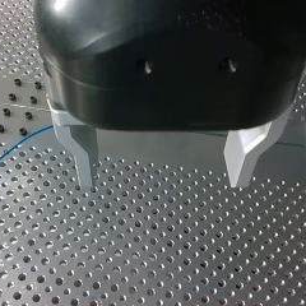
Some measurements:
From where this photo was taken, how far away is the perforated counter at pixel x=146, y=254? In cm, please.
Roughly 44.5 centimeters from the viewpoint.

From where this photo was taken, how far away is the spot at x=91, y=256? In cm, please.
Roughly 43.3 centimeters from the viewpoint.

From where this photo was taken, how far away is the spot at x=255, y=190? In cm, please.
Roughly 52.1 centimeters from the viewpoint.

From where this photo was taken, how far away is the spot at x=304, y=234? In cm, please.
Roughly 49.3 centimeters from the viewpoint.

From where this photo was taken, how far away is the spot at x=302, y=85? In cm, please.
Roughly 66.1 centimeters from the viewpoint.

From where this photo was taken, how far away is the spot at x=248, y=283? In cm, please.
Roughly 44.4 centimeters from the viewpoint.

